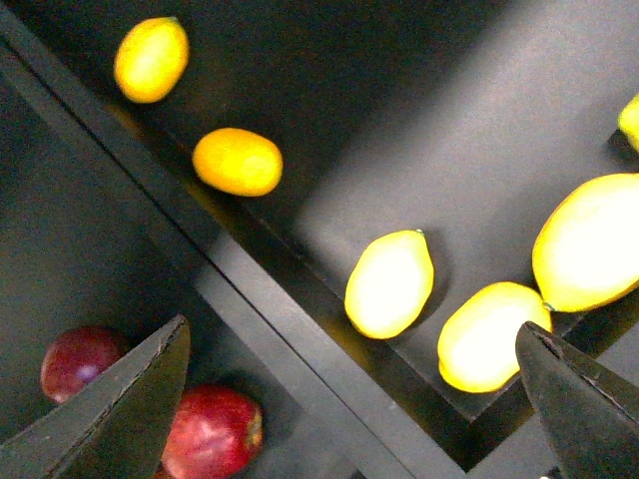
- Which is further into the scene, the black divider at x=270, y=300 or the mango at x=238, y=162?
= mango
- What's the camera's distance to the lemon at x=388, y=283 (m)? Leave out the unit.
= 0.266
- Give me the direct distance from the mango at x=238, y=162 to the lemon at x=388, y=283. [m] Leave out the unit.
= 0.158
- What distance is there between the black divider at x=270, y=300 and the spot at x=322, y=307 (m)? Leave out the unit.
= 0.041
- Checking: how far is the spot at x=437, y=251 from the spot at x=138, y=380 (m)? Leave out the unit.
= 0.257
- How much greater is the camera distance to the spot at x=564, y=130 than to the spot at x=552, y=410 (m)? Leave out the unit.
= 0.181
- Tell me the distance between the camera and the spot at x=426, y=78. [m] Leave out the unit.
= 0.307
- Can you tell how far the spot at x=437, y=251 is from the camera (m)? Leave out the unit.
= 0.300
